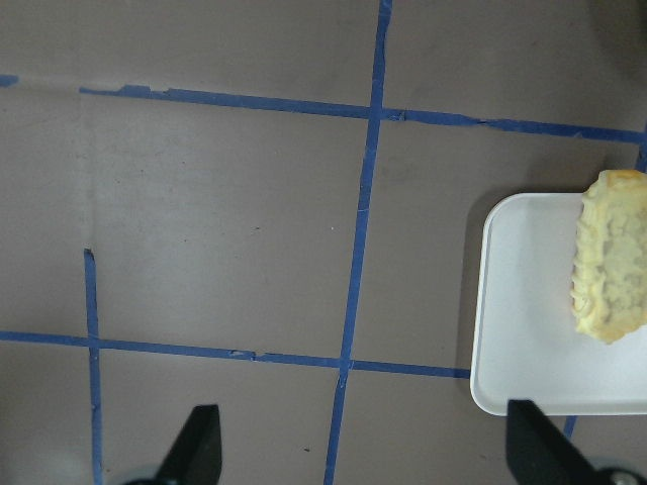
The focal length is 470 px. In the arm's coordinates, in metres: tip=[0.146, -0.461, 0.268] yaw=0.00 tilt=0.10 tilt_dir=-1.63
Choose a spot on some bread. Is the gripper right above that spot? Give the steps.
Bread: at (610, 275)
Spot straight below the gripper: (340, 243)
Gap right in the picture ≈ 0.223 m
Gap up in the picture ≈ -0.022 m
Picture right, in the arm's axes = (cos(yaw), sin(yaw)) = (cos(0.00), sin(0.00)) = (1.000, 0.000)
Picture up, in the arm's axes = (-sin(yaw), cos(yaw)) = (0.000, 1.000)
Move = gap right × picture right + gap up × picture up = 0.223 × (1.000, 0.000) + (-0.022) × (0.000, 1.000) = (0.223, -0.022) m
Goal = tip + move = (0.146, -0.461) + (0.223, -0.022) = (0.369, -0.483) m
Distance to move = √(0.223² + (-0.022)²) = 0.224 m
Lined up (within 0.02 m)? 0.224 ≥ 0.02, so no
